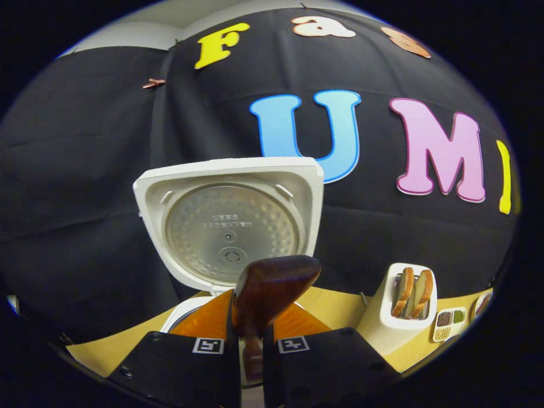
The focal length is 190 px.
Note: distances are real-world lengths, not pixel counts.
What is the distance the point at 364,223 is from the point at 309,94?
16.93 inches

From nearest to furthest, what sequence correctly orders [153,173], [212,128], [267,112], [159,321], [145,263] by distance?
[153,173] → [159,321] → [267,112] → [212,128] → [145,263]

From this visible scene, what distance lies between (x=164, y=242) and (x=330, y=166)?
1.382 ft

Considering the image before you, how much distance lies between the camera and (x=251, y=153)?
549 mm

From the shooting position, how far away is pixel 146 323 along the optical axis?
0.30 metres

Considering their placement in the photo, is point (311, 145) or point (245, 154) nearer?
point (311, 145)

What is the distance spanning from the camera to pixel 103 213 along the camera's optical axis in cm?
53.1

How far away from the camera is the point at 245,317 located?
72mm

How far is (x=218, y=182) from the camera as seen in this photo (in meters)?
0.19

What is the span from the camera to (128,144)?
0.56 m

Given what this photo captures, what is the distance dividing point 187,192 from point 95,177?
0.71m

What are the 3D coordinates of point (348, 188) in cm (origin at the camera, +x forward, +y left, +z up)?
(44.8, -20.1, 4.7)

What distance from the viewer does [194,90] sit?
0.53 m

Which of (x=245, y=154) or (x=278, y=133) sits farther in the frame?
(x=245, y=154)

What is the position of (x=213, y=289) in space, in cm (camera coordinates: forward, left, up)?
(25.3, 9.0, -15.8)

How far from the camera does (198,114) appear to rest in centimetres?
53.6

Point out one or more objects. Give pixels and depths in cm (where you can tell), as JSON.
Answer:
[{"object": "spoon handle", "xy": [270, 289], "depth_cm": 6.3}, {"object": "divided dish", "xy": [448, 324]}]

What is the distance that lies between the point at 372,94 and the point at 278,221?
0.47 m
